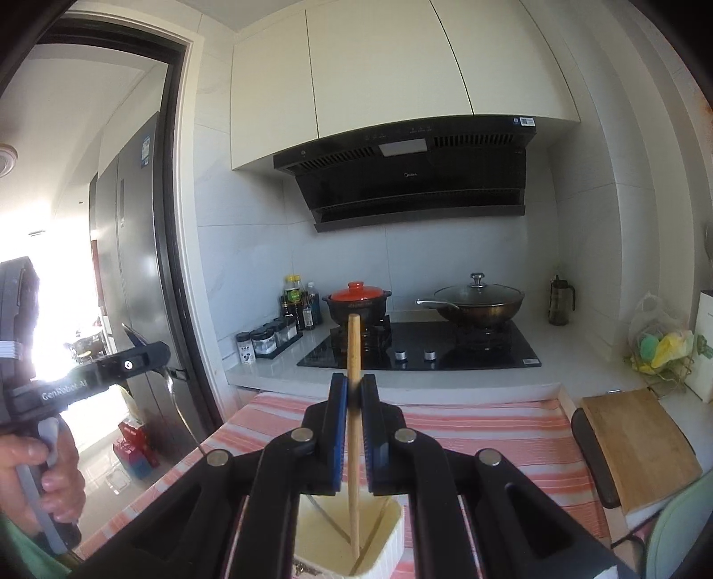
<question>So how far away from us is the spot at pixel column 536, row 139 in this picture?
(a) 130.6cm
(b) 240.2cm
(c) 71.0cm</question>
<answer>c</answer>
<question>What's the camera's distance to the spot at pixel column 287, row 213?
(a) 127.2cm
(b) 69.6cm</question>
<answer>a</answer>
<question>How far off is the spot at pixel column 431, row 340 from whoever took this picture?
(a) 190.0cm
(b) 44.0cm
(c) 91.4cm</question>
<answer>c</answer>
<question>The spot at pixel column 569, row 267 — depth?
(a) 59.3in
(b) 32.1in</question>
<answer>b</answer>
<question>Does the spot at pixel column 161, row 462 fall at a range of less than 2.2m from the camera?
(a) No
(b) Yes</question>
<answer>b</answer>
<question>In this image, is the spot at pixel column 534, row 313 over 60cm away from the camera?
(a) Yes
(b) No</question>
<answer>a</answer>
